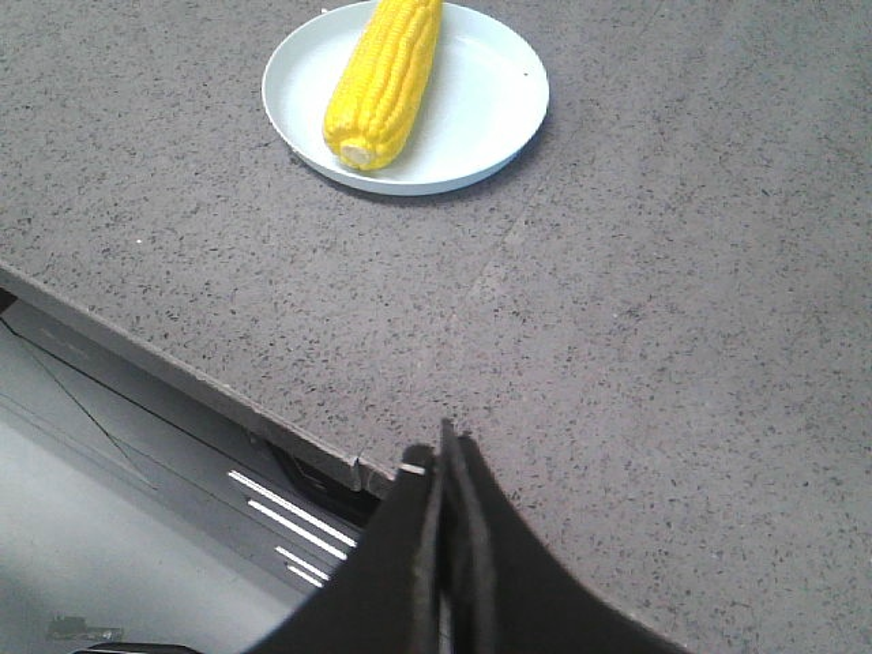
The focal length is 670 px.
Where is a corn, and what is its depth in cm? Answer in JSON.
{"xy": [383, 85], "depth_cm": 39.3}
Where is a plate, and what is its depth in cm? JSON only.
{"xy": [484, 115], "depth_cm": 44.9}
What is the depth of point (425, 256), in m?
0.38
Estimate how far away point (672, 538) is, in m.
0.30
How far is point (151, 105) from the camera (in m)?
0.45
